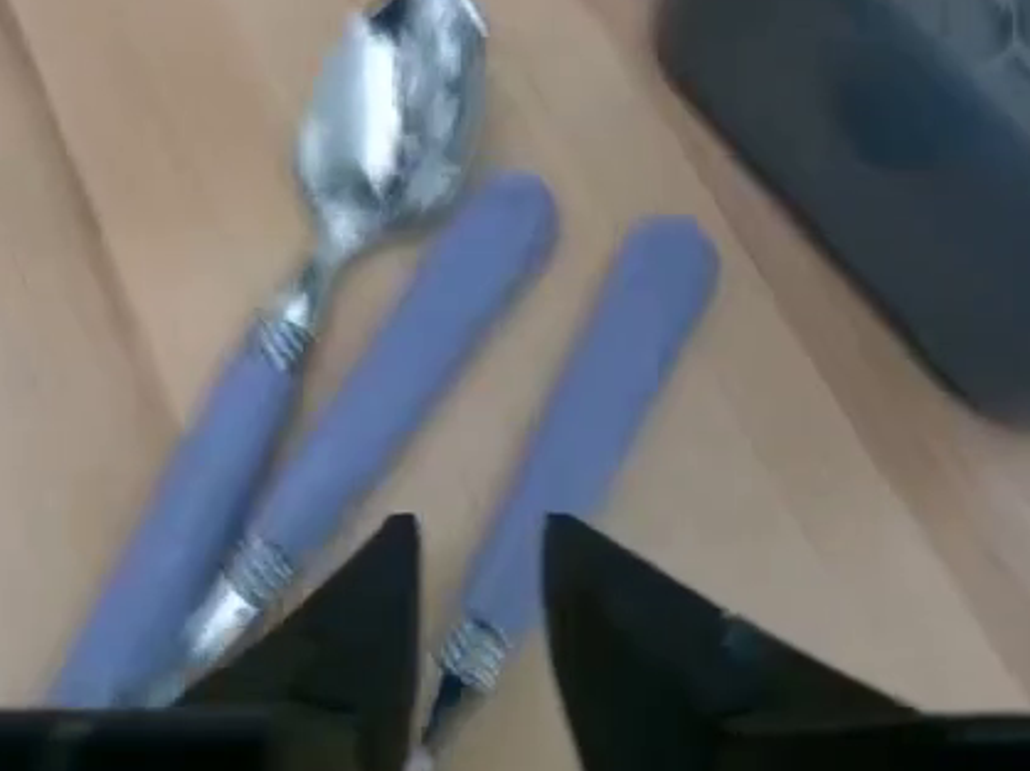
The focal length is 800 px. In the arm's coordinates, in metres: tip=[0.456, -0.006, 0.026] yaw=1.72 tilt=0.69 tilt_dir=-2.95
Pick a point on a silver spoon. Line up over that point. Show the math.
Silver spoon: at (385, 144)
Where the gripper would land: (482, 569)
Gap right in the picture ≈ -0.016 m
Gap up in the picture ≈ 0.076 m
Picture right, in the arm's axes = (cos(yaw), sin(yaw)) = (cos(1.72), sin(1.72)) = (-0.149, 0.989)
Picture up, in the arm's axes = (-sin(yaw), cos(yaw)) = (-0.989, -0.149)
Move = gap right * picture right + gap up * picture up = -0.016 * (-0.149, 0.989) + 0.076 * (-0.989, -0.149) = (-0.073, -0.027) m
Target = tip + move = (0.456, -0.006) + (-0.073, -0.027) = (0.383, -0.033) m
Distance to move = sqrt((-0.073)^2 + (-0.027)^2) = 0.078 m
Lined up to begin with (within 0.02 m)? 0.078 >= 0.02, so no
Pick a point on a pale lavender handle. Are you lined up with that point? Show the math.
Pale lavender handle: at (659, 286)
Where the gripper would land: (482, 569)
Gap right in the picture ≈ 0.034 m
Gap up in the picture ≈ 0.053 m
Picture right, in the arm's axes = (cos(yaw), sin(yaw)) = (cos(1.72), sin(1.72)) = (-0.149, 0.989)
Picture up, in the arm's axes = (-sin(yaw), cos(yaw)) = (-0.989, -0.149)
Move = gap right * picture right + gap up * picture up = 0.034 * (-0.149, 0.989) + 0.053 * (-0.989, -0.149) = (-0.057, 0.026) m
Target = tip + move = (0.456, -0.006) + (-0.057, 0.026) = (0.399, 0.020) m
Distance to move = sqrt((-0.057)^2 + 0.026^2) = 0.063 m
Lined up (within 0.02 m)? 0.063 >= 0.02, so no
